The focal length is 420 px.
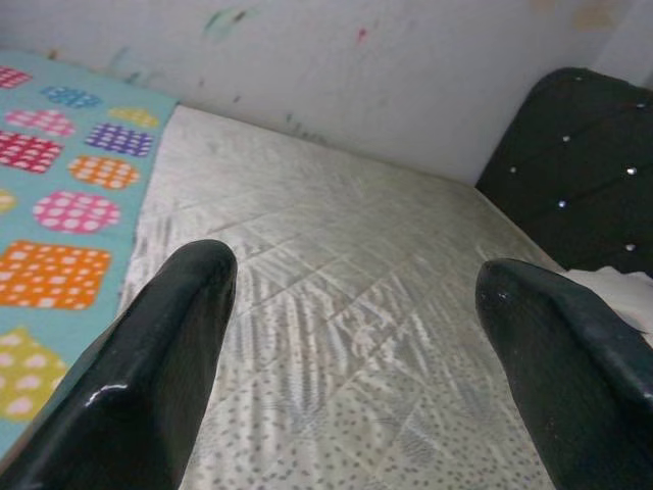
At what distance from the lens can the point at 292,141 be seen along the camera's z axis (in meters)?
1.391

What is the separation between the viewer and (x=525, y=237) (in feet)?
4.748

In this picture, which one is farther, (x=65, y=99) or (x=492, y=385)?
(x=65, y=99)

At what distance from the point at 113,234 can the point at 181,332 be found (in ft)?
2.318

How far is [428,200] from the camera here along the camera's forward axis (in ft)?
4.585

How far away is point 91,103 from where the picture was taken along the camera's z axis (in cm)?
104.2

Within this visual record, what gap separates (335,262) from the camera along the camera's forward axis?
2.807 feet

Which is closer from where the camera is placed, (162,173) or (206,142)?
(162,173)

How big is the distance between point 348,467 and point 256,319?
0.828ft

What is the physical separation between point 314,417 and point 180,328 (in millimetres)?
510

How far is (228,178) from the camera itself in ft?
3.275

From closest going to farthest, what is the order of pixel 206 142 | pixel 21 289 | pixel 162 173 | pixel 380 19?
pixel 21 289, pixel 162 173, pixel 206 142, pixel 380 19

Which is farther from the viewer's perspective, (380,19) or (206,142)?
(380,19)

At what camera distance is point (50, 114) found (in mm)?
923

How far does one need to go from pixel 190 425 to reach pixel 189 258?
3.2 cm

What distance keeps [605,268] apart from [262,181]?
3.007ft

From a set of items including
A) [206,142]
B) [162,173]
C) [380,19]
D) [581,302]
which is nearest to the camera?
[581,302]

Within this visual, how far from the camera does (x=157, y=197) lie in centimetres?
82.2

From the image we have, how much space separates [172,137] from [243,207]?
339mm

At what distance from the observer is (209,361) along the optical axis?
85 mm

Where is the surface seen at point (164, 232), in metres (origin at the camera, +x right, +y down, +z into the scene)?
(-0.296, -0.023, 0.738)

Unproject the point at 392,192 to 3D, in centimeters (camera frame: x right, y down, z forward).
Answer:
(19.9, -16.9, 133.8)

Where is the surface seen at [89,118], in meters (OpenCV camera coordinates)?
(-0.572, -0.299, 0.977)
